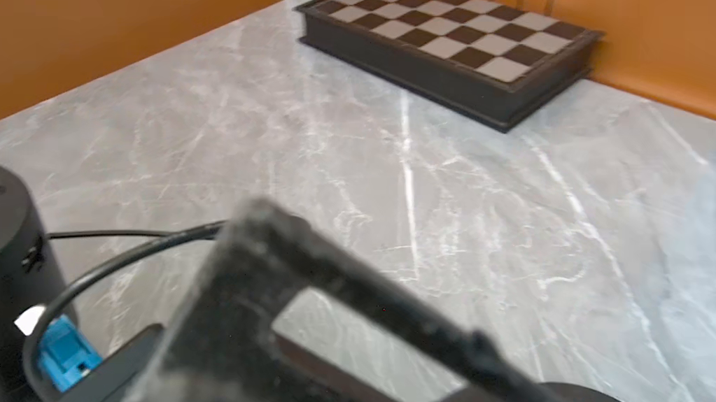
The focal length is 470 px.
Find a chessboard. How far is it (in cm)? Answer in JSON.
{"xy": [491, 59], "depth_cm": 45.2}
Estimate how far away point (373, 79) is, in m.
0.525
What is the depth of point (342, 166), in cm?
42.2
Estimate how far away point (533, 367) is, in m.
0.278
